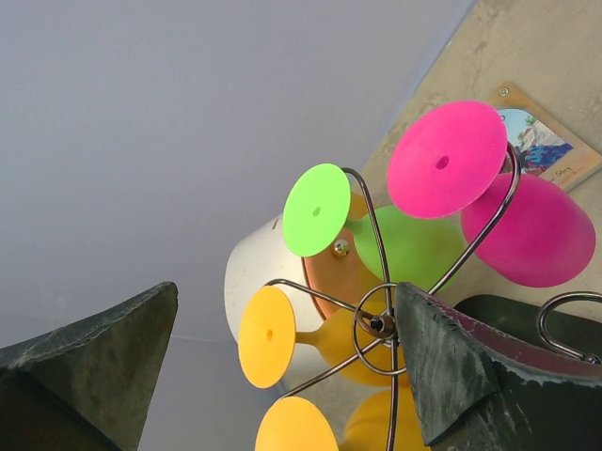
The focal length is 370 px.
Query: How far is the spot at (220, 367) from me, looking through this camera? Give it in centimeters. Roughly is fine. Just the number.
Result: 76
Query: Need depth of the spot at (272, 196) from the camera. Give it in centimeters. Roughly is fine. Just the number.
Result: 70
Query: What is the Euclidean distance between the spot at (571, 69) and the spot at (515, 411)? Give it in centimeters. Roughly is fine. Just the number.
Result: 60
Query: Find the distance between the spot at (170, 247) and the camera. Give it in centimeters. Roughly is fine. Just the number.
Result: 66
